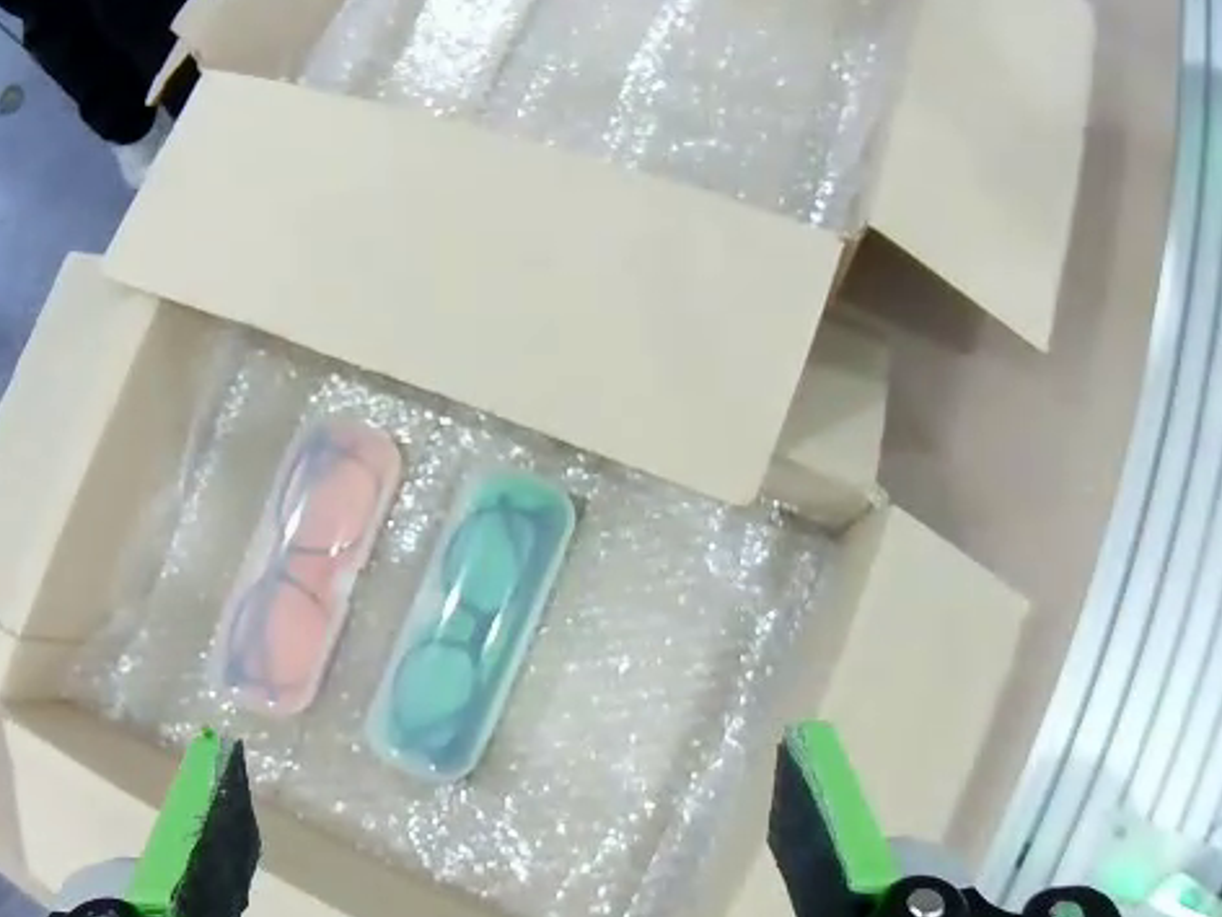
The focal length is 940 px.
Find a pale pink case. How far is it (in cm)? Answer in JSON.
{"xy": [311, 566], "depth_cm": 50.6}
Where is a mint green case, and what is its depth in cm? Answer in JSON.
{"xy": [475, 620], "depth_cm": 46.4}
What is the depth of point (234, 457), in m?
0.53
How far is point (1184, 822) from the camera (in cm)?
48.0
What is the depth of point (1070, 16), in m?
0.41
